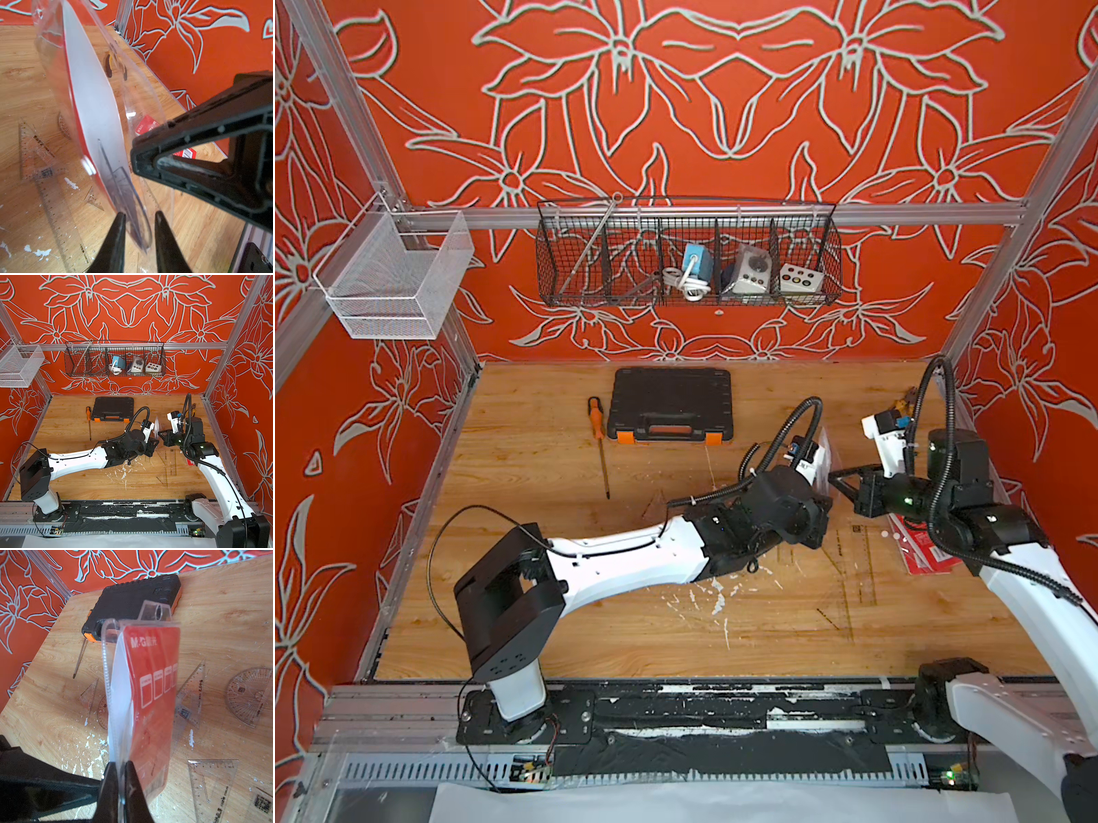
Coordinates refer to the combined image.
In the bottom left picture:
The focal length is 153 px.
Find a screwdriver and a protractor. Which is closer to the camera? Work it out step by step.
Screwdriver: pixel (79, 661), depth ≈ 52.9 cm
Protractor: pixel (250, 696), depth ≈ 25.2 cm
Compare the depths: 25.2 < 52.9
Answer: protractor
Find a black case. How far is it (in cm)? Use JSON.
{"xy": [135, 597], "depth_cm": 42.3}
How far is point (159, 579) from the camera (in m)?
0.405
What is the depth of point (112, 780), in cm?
7.8
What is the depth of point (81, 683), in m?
0.479
